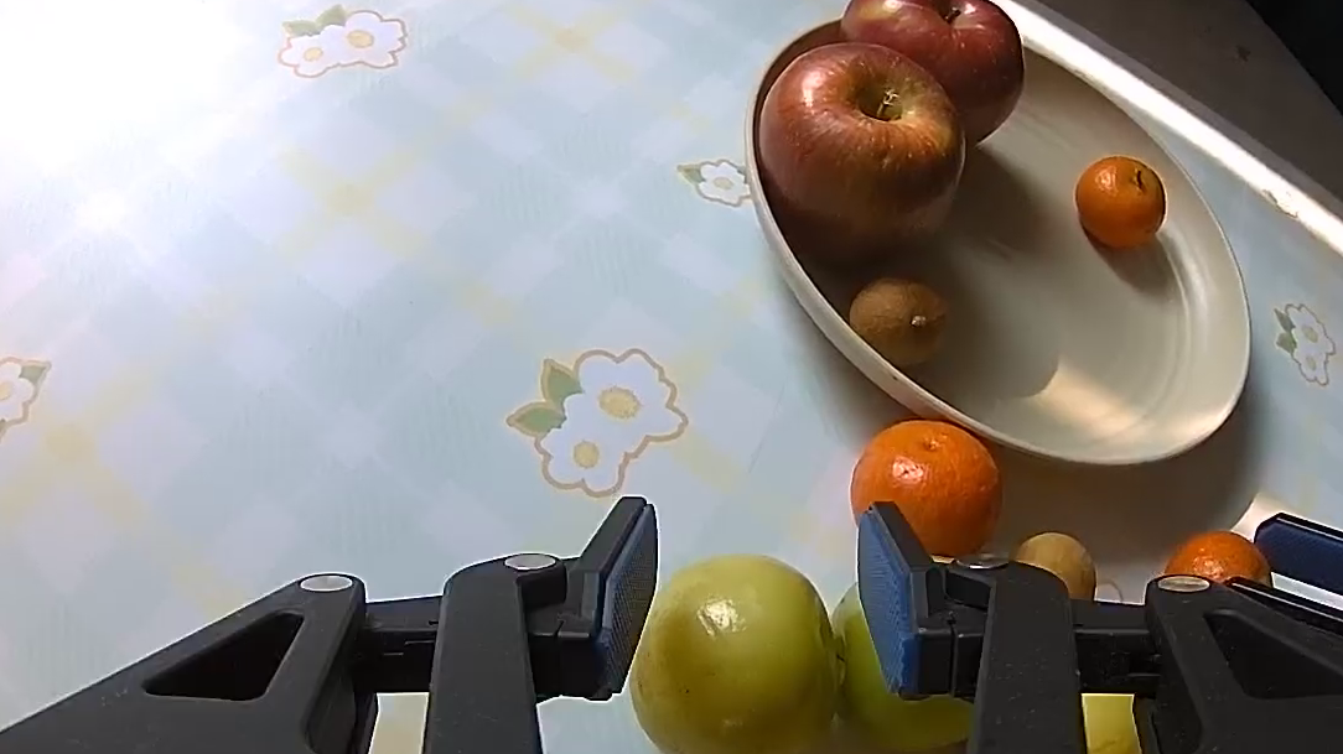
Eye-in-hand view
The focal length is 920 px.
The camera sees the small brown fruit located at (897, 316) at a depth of 25.0 centimeters.
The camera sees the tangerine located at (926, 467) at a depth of 21.8 centimeters.
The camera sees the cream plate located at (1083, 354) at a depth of 30.0 centimeters.
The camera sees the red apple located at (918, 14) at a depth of 29.0 centimeters.
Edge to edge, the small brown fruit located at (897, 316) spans 2.7 centimeters.
